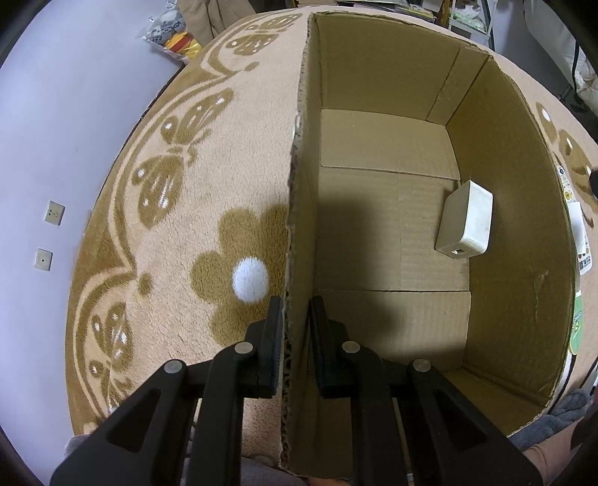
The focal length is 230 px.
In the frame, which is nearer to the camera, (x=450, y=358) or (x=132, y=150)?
(x=450, y=358)

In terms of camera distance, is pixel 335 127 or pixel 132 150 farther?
pixel 132 150

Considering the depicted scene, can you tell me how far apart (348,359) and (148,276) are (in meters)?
0.21

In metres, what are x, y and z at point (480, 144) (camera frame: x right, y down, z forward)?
(0.152, -0.082, 0.131)

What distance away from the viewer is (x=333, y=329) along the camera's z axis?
3.56 inches

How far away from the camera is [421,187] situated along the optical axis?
0.17 meters

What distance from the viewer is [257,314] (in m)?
0.17

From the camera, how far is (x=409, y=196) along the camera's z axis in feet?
0.56

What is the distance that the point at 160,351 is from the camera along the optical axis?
0.17 meters

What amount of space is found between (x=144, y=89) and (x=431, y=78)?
3.843ft

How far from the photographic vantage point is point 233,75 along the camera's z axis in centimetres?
25.1

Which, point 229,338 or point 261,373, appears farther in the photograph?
point 229,338

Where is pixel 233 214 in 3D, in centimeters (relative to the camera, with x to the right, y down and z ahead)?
(-5.4, -2.6, 19.5)

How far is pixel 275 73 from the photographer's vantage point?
233 mm

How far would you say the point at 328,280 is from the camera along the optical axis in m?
0.16

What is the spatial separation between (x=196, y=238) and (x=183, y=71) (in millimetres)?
347

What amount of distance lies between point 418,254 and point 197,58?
1.560 feet

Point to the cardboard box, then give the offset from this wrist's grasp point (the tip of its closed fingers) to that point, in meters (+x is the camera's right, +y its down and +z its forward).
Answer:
(374,67), offset (0.062, -0.175, 0.005)
